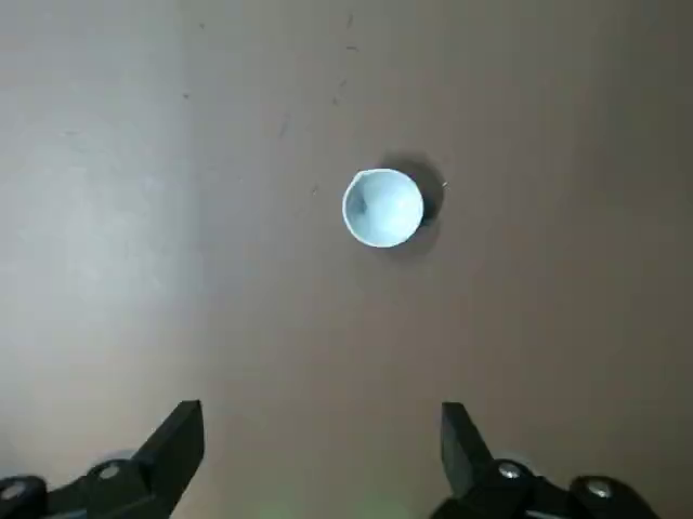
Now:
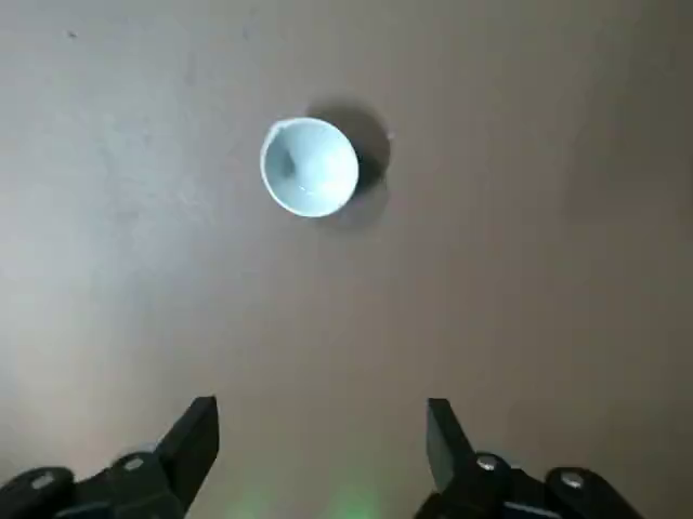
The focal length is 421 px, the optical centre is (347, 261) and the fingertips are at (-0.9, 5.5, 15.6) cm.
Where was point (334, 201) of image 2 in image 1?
[400, 234]
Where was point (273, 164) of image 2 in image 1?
[351, 205]
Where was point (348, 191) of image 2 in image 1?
[414, 227]
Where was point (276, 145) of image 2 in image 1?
[355, 190]
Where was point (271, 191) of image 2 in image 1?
[349, 227]
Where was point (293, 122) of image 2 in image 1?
[372, 172]
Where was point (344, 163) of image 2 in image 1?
[411, 204]
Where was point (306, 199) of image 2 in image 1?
[376, 233]
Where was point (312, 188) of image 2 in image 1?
[381, 224]
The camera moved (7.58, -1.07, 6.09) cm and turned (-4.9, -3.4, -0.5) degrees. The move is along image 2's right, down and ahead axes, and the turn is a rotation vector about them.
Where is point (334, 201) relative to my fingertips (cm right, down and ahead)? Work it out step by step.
Match in image 1: (400, 234)
Lens distortion: small
With the camera's turn undone = (400, 234) rotated by (4.9, 3.4, 0.5) degrees = (427, 198)
Parallax in x = 427 - 334 = 93 px
Pixels from centre = 427 - 347 = 80 px
Depth = (focal length * move right - pixels from centre * move ahead) / parallax = (421 * 7.58 - 80 * 6.09) / 93 = (3191.18 - 487.2) / 93 = 2703.98 / 93 = 29.1 cm
Right of the camera = (x - centre x) * depth / focal length = (334 - 347) * 29.1 / 421 = -0.9 cm
Down from the camera = (y - centre y) * depth / focal length = (201 - 261) * 29.1 / 421 = -4.1 cm
From the fingertips = (right, down, depth) - fingertips = (-0.9, -4.1, 29.1) - (-0.9, 5.5, 15.6) = (0.0, -9.6, 13.5) cm
Between the fingers? no
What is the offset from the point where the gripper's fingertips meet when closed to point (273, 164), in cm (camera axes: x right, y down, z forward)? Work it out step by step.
Match in image 1: (351, 205)
Lens distortion: small
With the camera's turn undone = (351, 205) rotated by (4.9, 3.4, 0.5) degrees = (377, 168)
Parallax in x = 377 - 273 = 104 px
Pixels from centre = 377 - 347 = 30 px
Depth = (focal length * move right - pixels from centre * move ahead) / parallax = (421 * 7.58 - 30 * 6.09) / 104 = (3191.18 - 182.7) / 104 = 3008.48 / 104 = 28.9 cm
Right of the camera = (x - centre x) * depth / focal length = (273 - 347) * 28.9 / 421 = -5.1 cm
Down from the camera = (y - centre y) * depth / focal length = (164 - 261) * 28.9 / 421 = -6.7 cm
From the fingertips = (right, down, depth) - fingertips = (-5.1, -6.7, 28.9) - (-0.9, 5.5, 15.6) = (-4.2, -12.2, 13.3) cm
Between the fingers? no
